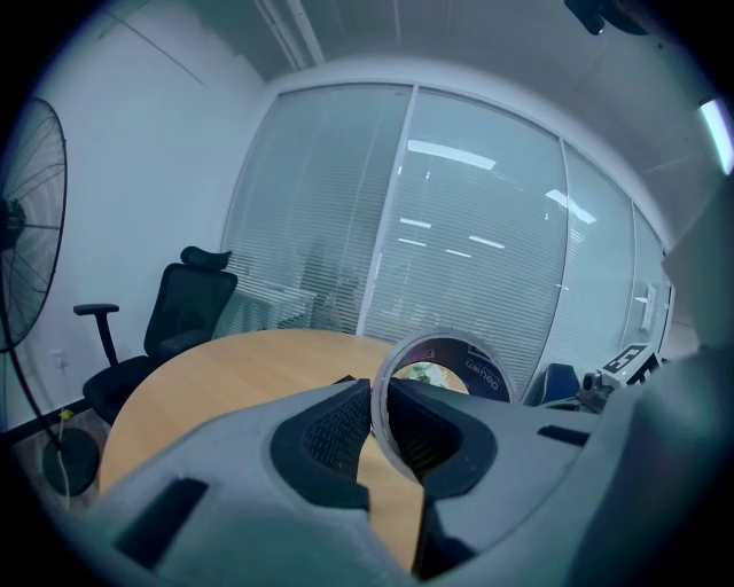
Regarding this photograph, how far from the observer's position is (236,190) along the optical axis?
36.02 inches

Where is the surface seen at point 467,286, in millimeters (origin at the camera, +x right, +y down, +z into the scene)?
(468, -38, 777)

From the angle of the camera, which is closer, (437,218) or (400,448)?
(400,448)

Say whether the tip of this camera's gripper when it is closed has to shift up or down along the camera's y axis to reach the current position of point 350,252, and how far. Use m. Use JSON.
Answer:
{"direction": "up", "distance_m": 0.261}

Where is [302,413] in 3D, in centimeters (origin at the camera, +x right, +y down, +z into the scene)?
(-2.9, 5.1, 6.3)

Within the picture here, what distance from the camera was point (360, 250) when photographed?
846 mm

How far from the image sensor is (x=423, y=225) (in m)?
0.783

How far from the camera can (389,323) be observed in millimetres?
843

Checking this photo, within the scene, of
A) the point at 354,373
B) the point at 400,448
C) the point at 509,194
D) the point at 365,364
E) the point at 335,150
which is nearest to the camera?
the point at 400,448

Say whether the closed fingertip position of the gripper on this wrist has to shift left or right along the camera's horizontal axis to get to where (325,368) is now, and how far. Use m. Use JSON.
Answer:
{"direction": "left", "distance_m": 0.146}

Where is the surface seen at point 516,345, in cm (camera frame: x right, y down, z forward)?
(79.4, 28.2, 76.1)

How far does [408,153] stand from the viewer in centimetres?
75.8

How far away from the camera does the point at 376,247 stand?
81.1 cm

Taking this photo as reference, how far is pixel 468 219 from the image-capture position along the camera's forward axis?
2.459 feet

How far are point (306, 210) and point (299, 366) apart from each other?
2.610 ft

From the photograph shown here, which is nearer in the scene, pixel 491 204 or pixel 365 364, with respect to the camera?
pixel 365 364

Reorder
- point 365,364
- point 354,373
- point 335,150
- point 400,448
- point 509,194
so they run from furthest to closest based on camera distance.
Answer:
point 335,150 → point 509,194 → point 365,364 → point 354,373 → point 400,448

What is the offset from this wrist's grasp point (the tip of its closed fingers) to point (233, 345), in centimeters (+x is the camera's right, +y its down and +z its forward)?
(-44.5, 11.2, 34.7)

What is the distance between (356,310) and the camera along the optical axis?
2.853 feet

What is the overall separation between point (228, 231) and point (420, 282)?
125.9 centimetres

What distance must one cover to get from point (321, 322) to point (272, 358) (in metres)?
0.443

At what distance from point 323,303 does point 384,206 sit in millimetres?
577

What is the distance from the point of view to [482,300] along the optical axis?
772 millimetres

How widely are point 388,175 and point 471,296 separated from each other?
74.2 centimetres

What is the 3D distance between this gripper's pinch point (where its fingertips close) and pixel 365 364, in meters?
0.511

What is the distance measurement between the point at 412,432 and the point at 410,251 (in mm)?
794
